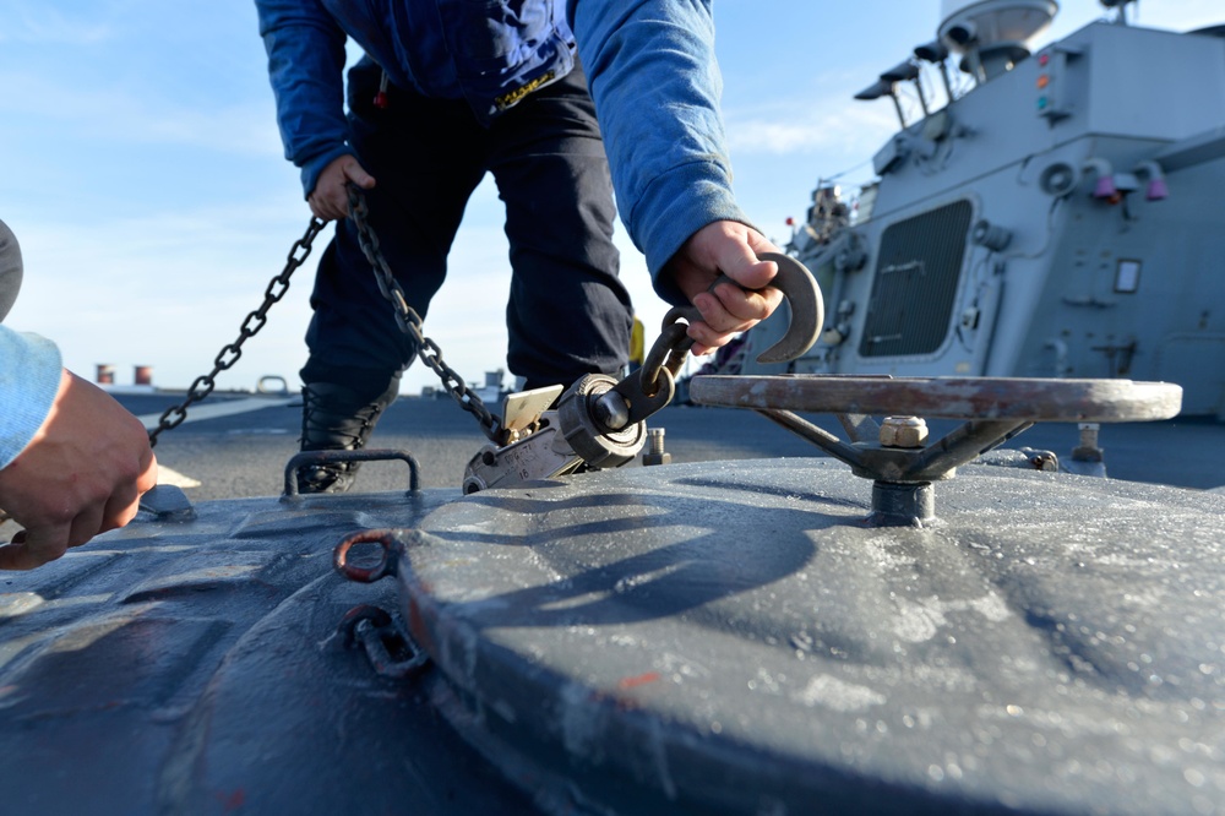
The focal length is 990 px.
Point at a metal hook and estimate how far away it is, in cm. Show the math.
Location: (795, 299)
Endpoints: (670, 309), (825, 308)
Size in pixels = sqrt((825 - 670)^2 + (309 - 308)^2) = 155 px
True size: about 15.2 cm
Distance = focal length * true size / size in pixels = 990 * 15.2 / 155 = 97.1 cm
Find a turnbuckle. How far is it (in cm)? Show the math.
Location: (633, 397)
Endpoints: (464, 490), (817, 287)
Size in pixels = sqrt((817 - 464)^2 + (490 - 287)^2) = 407 px
True size: about 46.6 cm
Distance = focal length * true size / size in pixels = 990 * 46.6 / 407 = 113.4 cm
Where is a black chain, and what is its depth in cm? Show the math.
Location: (415, 324)
Endpoints: (349, 186), (496, 444)
Size in pixels = sqrt((496 - 349)^2 + (444 - 186)^2) = 297 px
True size: about 44.5 cm
Distance = focal length * true size / size in pixels = 990 * 44.5 / 297 = 148.3 cm
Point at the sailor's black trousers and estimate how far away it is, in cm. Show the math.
Location: (430, 216)
Endpoints: (317, 272), (611, 204)
Size in pixels = sqrt((611 - 317)^2 + (272 - 204)^2) = 302 px
True size: about 51.7 cm
Distance = focal length * true size / size in pixels = 990 * 51.7 / 302 = 169.5 cm
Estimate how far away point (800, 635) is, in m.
0.692
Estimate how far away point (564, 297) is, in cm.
159.9
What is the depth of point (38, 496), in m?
0.828
